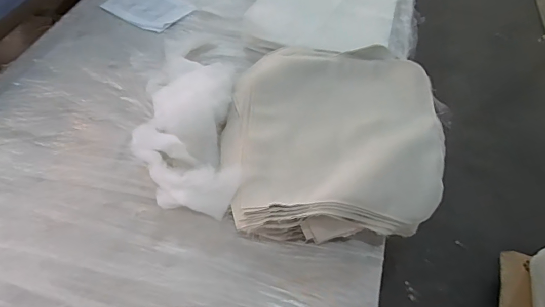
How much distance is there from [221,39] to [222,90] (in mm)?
310

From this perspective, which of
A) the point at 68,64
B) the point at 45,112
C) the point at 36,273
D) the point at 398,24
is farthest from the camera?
the point at 398,24

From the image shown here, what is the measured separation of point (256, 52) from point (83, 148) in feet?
1.92

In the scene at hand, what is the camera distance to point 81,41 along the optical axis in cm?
132.3

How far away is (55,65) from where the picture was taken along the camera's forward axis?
49.17 inches

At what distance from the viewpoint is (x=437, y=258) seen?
1.54 meters

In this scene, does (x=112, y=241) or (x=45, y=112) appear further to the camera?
(x=45, y=112)

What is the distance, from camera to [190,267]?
85.7cm

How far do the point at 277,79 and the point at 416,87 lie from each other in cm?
35.3

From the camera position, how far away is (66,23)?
1.38 meters

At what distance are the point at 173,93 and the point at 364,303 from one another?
679 millimetres

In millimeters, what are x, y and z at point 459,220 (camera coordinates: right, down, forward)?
(756, 269, 1612)

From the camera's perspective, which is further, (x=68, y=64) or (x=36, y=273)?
(x=68, y=64)

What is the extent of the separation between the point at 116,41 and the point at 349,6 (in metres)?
0.81

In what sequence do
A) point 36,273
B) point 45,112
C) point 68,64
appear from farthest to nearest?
point 68,64, point 45,112, point 36,273

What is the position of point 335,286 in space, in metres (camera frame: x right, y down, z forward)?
(0.134, 0.283, 0.847)

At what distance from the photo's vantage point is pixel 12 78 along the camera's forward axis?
1.22 metres

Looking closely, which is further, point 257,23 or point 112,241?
point 257,23

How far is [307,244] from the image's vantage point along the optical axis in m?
0.92

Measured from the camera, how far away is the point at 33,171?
3.250 ft

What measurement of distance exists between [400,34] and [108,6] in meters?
1.05

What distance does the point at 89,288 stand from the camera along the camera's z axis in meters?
0.82

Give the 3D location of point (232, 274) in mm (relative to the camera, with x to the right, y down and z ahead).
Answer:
(-85, 259, 851)
